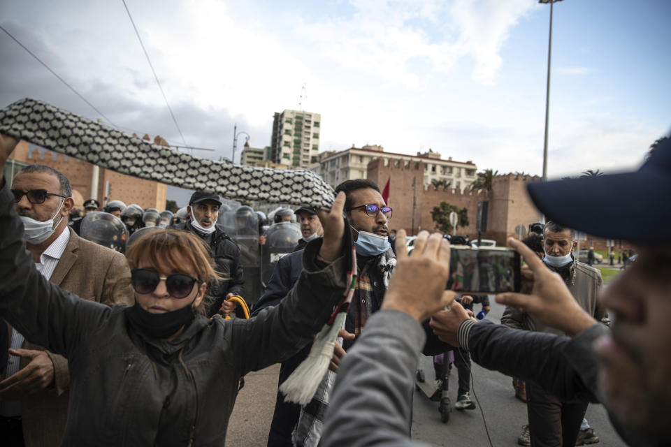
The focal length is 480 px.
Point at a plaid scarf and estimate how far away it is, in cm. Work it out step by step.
Pixel: (361, 300)
Opposite edges: (356, 336), (370, 260)
Apparent size = sqrt((370 - 356)**2 + (336 - 260)**2) = 77 px
Physical size ~ 25.2 cm
Distance = focal length * physical size / apparent size = 480 * 25.2 / 77 = 157.1 cm
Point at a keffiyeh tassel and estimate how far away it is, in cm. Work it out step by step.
Pixel: (320, 350)
Opposite edges: (295, 401), (354, 248)
Apparent size = sqrt((354 - 295)**2 + (401 - 248)**2) = 164 px
Physical size ~ 36.2 cm
Distance = focal length * physical size / apparent size = 480 * 36.2 / 164 = 106.0 cm
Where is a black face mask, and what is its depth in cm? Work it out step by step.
Pixel: (160, 320)
Opposite edges: (130, 321), (195, 316)
Apparent size = sqrt((195 - 130)**2 + (321 - 316)**2) = 65 px
Physical size ~ 14.8 cm
Distance = focal length * physical size / apparent size = 480 * 14.8 / 65 = 109.3 cm
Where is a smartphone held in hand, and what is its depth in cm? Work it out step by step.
Pixel: (484, 269)
Opposite edges: (449, 268), (519, 272)
Apparent size = sqrt((519 - 449)**2 + (272 - 268)**2) = 70 px
Physical size ~ 13.3 cm
Distance = focal length * physical size / apparent size = 480 * 13.3 / 70 = 91.2 cm
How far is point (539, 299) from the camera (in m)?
0.884
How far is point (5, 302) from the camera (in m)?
0.971
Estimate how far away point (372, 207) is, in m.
1.678
